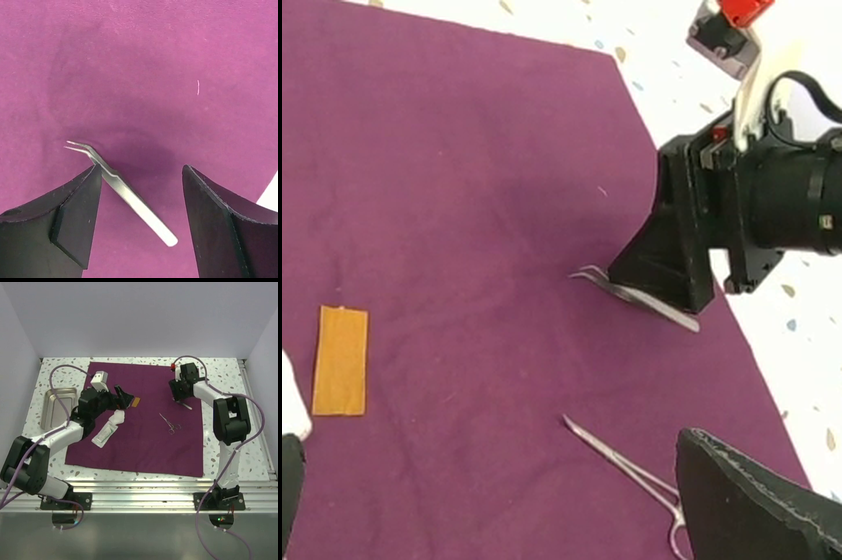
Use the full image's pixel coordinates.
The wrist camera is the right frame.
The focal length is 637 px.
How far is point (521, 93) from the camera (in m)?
0.486
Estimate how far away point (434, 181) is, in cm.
40.1
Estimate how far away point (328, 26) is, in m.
0.409
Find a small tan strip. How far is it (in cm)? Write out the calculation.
Pixel: (339, 358)
Endpoints: (315, 360), (365, 362)
Span in the image = √((365 − 315)² + (362 − 360)²) = 50 px
True span ≈ 2.5 cm
Depth = focal length × true span ÷ span in the image = 637 × 2.5 ÷ 50 = 31.9 cm
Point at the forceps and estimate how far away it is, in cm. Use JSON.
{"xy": [631, 471], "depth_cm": 38.7}
